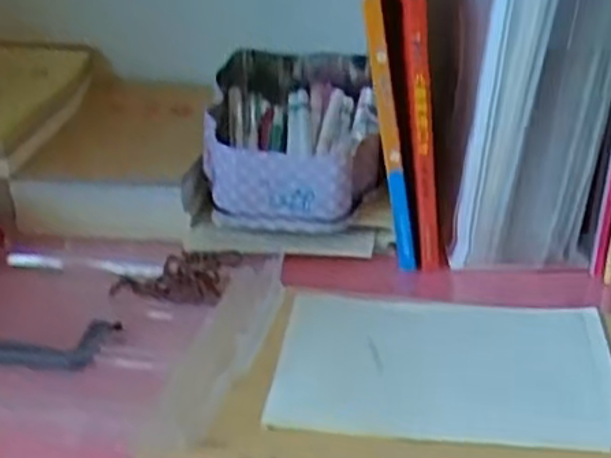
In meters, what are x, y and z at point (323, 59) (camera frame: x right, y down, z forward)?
(0.016, -0.148, 0.797)

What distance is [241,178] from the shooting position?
0.628 meters

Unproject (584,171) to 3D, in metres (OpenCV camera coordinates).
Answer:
(0.176, -0.036, 0.571)

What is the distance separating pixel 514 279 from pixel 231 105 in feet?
0.958

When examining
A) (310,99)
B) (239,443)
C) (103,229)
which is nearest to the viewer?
(239,443)

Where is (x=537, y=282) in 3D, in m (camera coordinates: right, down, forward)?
(0.159, 0.037, 0.615)

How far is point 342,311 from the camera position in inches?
21.83

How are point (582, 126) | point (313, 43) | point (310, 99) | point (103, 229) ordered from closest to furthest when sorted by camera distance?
point (582, 126), point (103, 229), point (310, 99), point (313, 43)

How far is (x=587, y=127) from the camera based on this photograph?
1.809ft

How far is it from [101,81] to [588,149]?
1.601 feet

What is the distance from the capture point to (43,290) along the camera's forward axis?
58.6cm

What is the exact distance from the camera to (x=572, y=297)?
0.617 metres

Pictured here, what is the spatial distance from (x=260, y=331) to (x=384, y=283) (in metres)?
0.123

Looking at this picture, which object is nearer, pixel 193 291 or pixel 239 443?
pixel 239 443

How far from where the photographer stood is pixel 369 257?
0.629 meters

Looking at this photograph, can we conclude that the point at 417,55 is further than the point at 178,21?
No

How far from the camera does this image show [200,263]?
602 millimetres

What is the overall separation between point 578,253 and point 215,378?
26.4 cm

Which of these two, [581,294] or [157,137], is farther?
[157,137]

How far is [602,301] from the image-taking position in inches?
23.93

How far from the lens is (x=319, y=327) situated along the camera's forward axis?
545 millimetres

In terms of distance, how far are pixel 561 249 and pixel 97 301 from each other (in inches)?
12.00

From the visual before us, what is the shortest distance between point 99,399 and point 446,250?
267 mm
